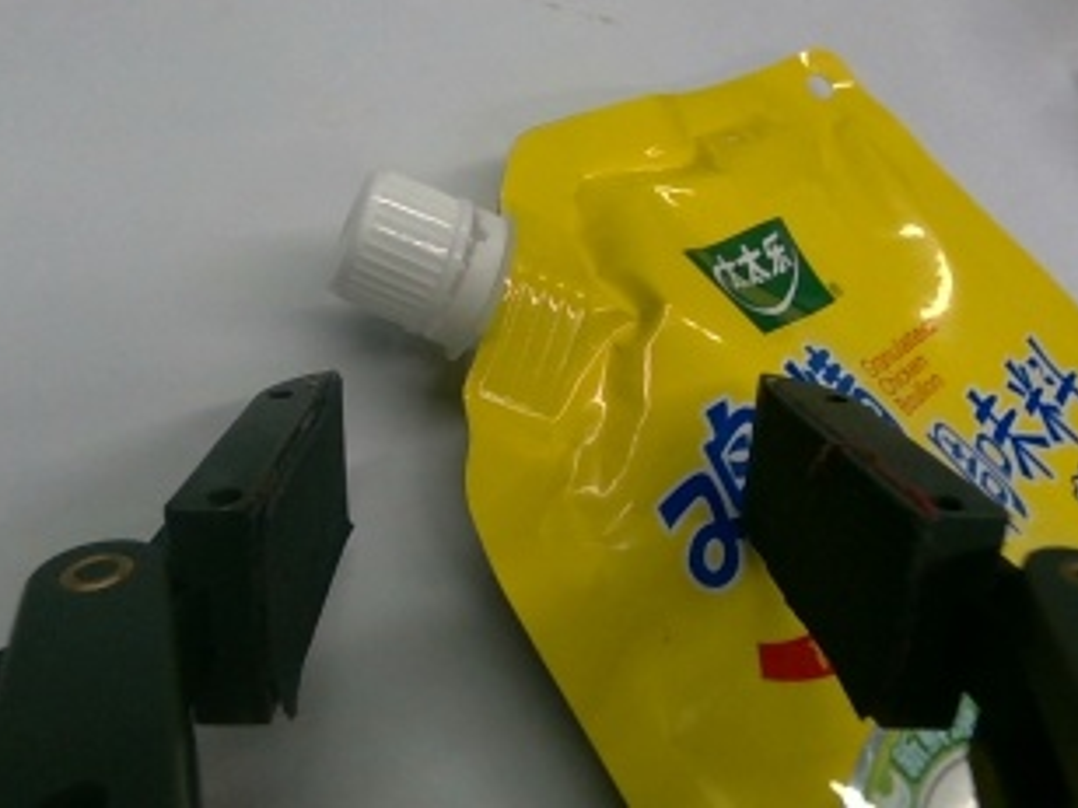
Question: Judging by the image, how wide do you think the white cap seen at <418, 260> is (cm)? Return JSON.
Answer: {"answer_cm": 2}

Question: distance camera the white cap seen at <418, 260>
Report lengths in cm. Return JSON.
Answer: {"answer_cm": 10}

